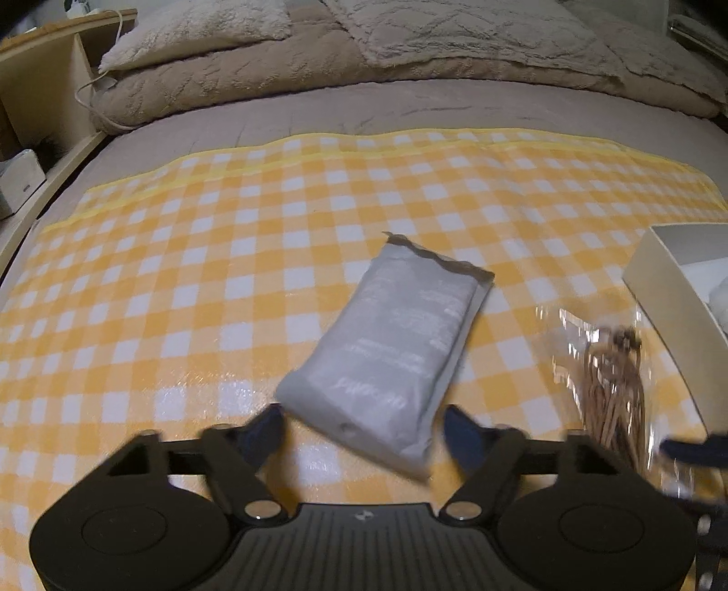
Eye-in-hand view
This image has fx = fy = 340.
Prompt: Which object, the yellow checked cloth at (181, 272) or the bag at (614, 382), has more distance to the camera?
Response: Between the bag at (614, 382) and the yellow checked cloth at (181, 272), the one that lies farther from the camera is the yellow checked cloth.

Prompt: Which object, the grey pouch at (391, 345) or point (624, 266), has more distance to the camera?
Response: Between point (624, 266) and the grey pouch at (391, 345), the one that lies farther from the camera is point (624, 266).

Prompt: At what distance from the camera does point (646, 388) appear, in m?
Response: From the lens, point (646, 388) is about 0.154 m away.

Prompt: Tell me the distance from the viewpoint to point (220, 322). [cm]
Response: Point (220, 322) sits 19.2 cm from the camera.

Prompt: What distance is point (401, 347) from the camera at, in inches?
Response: From where the picture was taken, point (401, 347) is about 6.2 in away.

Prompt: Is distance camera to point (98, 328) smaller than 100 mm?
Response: no

